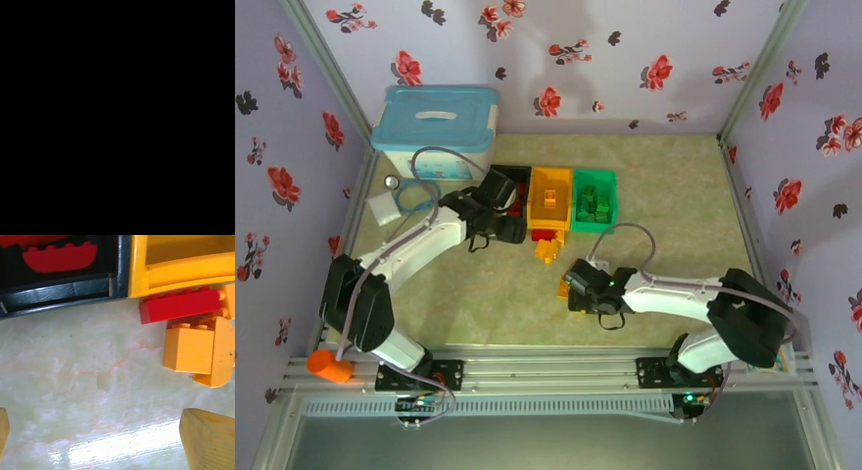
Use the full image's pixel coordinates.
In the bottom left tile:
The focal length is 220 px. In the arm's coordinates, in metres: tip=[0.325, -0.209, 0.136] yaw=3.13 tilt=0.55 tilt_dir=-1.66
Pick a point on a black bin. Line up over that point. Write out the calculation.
Black bin: at (53, 297)
Spot straight below the gripper: (88, 372)
Offset right in the image ≈ -0.030 m
Offset up in the image ≈ 0.067 m
Image right, in the arm's axes = (cos(yaw), sin(yaw)) = (cos(3.13), sin(3.13)) = (-1.000, 0.012)
Image up, in the arm's axes = (-sin(yaw), cos(yaw)) = (-0.012, -1.000)
Move = offset right * image right + offset up * image up = -0.030 * (-1.000, 0.012) + 0.067 * (-0.012, -1.000) = (0.029, -0.067) m
New position = tip + move = (0.325, -0.209) + (0.029, -0.067) = (0.354, -0.276) m
Distance to move = sqrt(0.029^2 + (-0.067)^2) = 0.073 m
Already lined up (within 0.02 m)? 0.073 >= 0.02, so no
